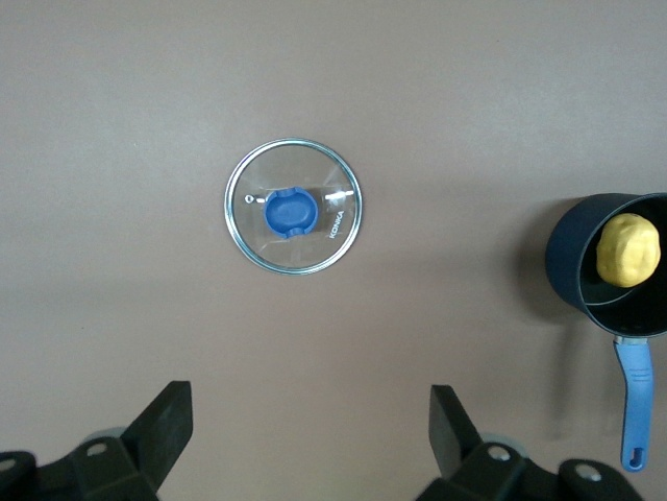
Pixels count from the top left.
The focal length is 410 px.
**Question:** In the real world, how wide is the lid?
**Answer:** approx. 17.3 centimetres

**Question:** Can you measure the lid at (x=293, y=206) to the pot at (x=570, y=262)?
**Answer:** approx. 33.6 centimetres

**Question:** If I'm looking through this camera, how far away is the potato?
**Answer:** approx. 48.1 centimetres

